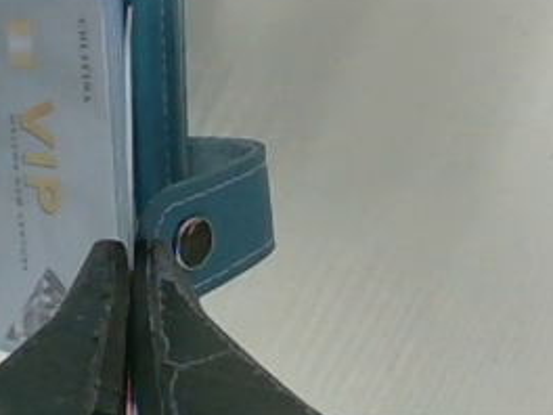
Work out which of point (x=283, y=401) and point (x=453, y=313) is closer to the camera.
That would be point (x=283, y=401).
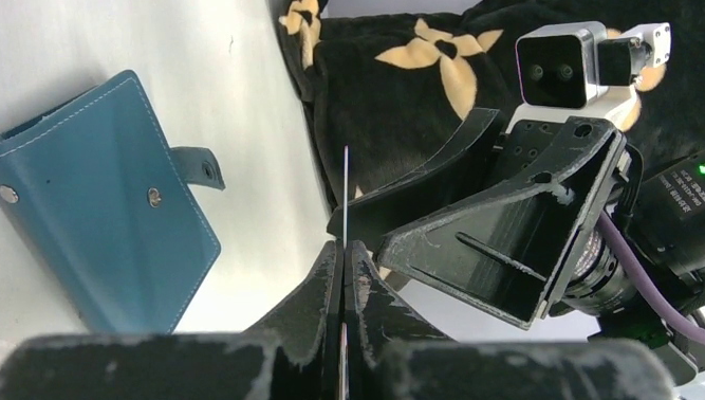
Work out which of point (x=636, y=244) and point (x=691, y=108) is closer to the camera.
That would be point (x=636, y=244).
